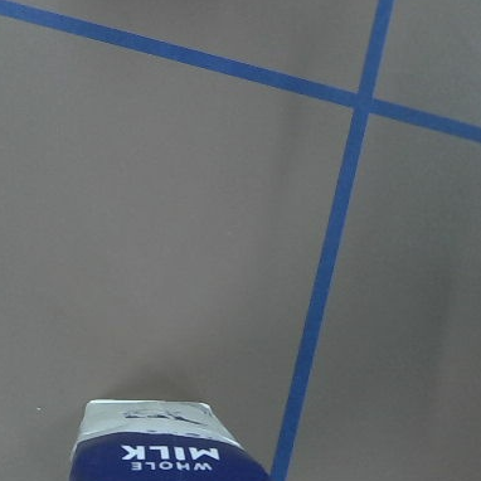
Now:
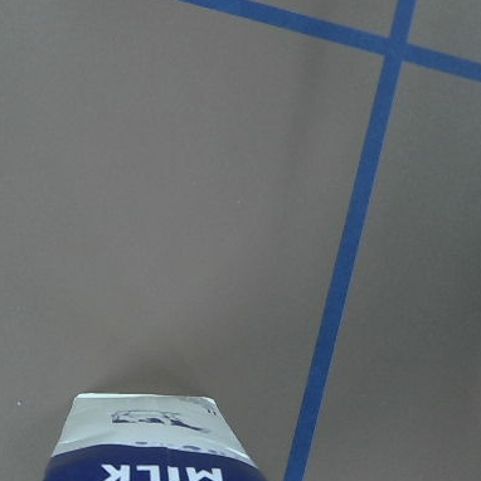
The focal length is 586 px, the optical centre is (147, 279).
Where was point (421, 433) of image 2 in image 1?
[391, 435]
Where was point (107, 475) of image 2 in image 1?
[126, 453]
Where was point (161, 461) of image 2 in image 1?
[169, 443]
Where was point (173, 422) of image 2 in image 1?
[176, 418]
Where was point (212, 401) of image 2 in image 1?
[207, 405]
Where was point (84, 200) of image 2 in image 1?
[96, 231]
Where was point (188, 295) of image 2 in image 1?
[186, 313]
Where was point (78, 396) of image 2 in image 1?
[91, 402]
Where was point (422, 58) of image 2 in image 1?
[385, 111]
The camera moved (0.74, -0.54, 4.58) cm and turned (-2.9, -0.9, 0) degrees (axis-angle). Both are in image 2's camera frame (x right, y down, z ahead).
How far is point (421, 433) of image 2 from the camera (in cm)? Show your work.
In image 1: (391, 435)
Lens distortion: small
Corrected for the turn = (391, 435) rotated by (2.9, 0.9, 0) degrees = (399, 405)
Disparity in y = 405 - 433 = -28 px
Pixels from centre = 405 - 279 = 126 px
Depth = (focal length * move down - pixels from centre * move ahead) / disparity = (586 * (-0.54) - 126 * 4.58) / (-28) = (-316.44 - 577.08) / (-28) = -893.52 / (-28) = 31.9 cm
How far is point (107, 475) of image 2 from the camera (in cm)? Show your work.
In image 1: (126, 453)
Lens distortion: small
Corrected for the turn = (126, 453) rotated by (2.9, 0.9, 0) degrees = (135, 421)
Disparity in y = 421 - 475 = -54 px
Pixels from centre = 421 - 279 = 142 px
Depth = (focal length * move down - pixels from centre * move ahead) / disparity = (586 * (-0.54) - 142 * 4.58) / (-54) = (-316.44 - 650.36) / (-54) = -966.8 / (-54) = 17.9 cm
